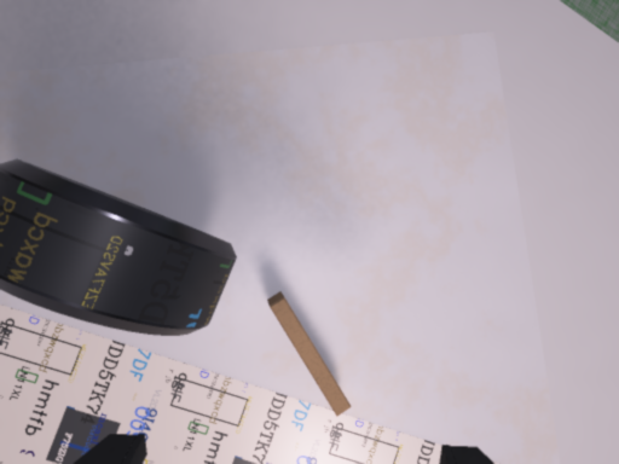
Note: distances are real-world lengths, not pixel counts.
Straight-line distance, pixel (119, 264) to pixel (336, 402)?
11 cm
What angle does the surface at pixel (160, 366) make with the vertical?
90 degrees
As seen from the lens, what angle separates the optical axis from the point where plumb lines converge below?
8 degrees
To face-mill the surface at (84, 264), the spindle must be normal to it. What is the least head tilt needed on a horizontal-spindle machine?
80 degrees
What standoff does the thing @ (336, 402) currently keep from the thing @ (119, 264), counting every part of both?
2 cm
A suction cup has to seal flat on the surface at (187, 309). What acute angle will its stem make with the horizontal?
34 degrees
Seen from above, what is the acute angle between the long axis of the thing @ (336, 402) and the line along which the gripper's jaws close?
57 degrees
